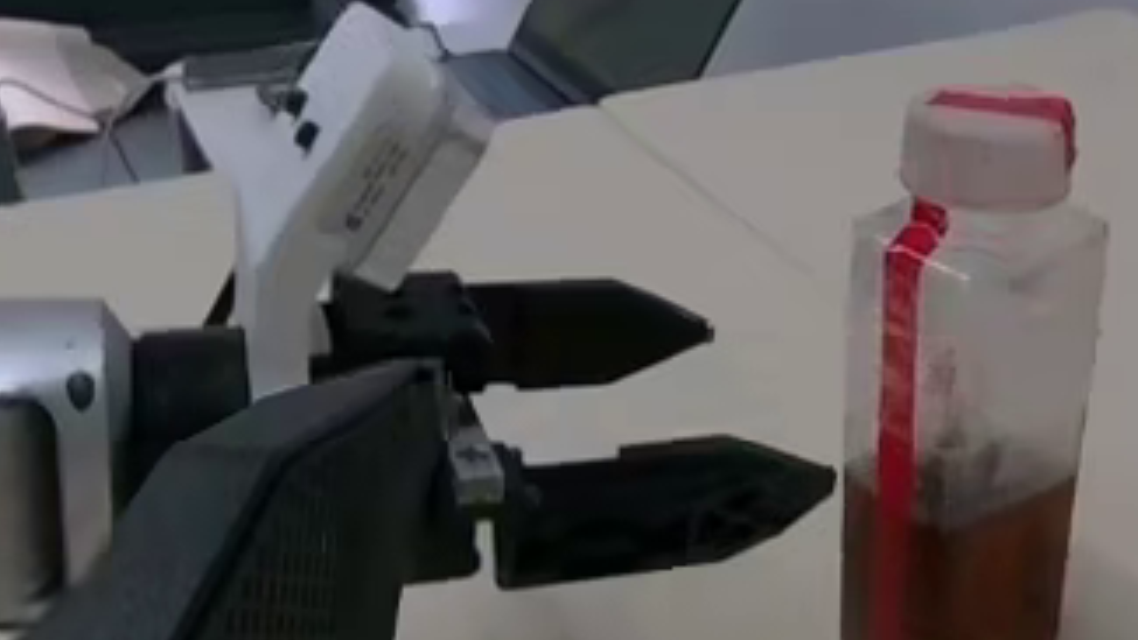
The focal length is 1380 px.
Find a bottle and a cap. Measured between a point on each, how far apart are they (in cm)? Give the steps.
Bottle: at (982, 271), depth ~ 29.8 cm
Cap: at (982, 148), depth ~ 29.4 cm
Gap in the image plane ~ 2.6 cm
Depth gap = 29.8 - 29.4 = 0.4 cm
Total distance = sqrt(gap in the image plane**2 + depth gap**2) = sqrt(2.6**2 + 0.4**2) = 2.6 cm
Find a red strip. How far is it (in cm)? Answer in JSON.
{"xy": [919, 236], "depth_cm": 30.4}
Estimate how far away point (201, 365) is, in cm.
27.4
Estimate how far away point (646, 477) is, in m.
0.30
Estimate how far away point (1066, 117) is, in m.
0.31
